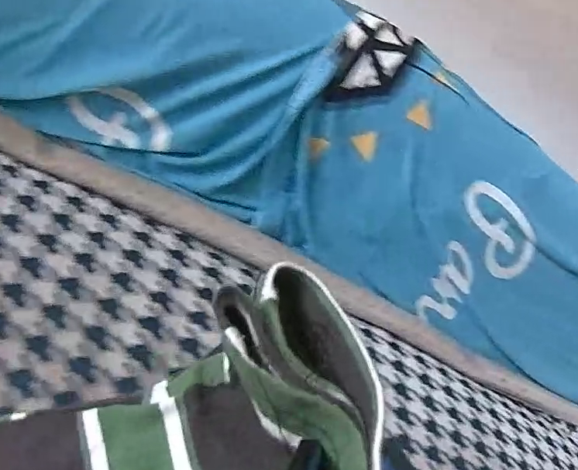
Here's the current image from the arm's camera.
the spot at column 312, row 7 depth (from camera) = 14.7 in.
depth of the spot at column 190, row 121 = 14.9 in.
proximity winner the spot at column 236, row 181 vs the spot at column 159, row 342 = The spot at column 159, row 342.
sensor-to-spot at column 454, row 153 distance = 16.1 in.
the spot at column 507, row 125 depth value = 16.6 in.
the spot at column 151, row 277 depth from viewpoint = 13.2 in.
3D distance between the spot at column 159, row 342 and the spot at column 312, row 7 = 9.4 in.
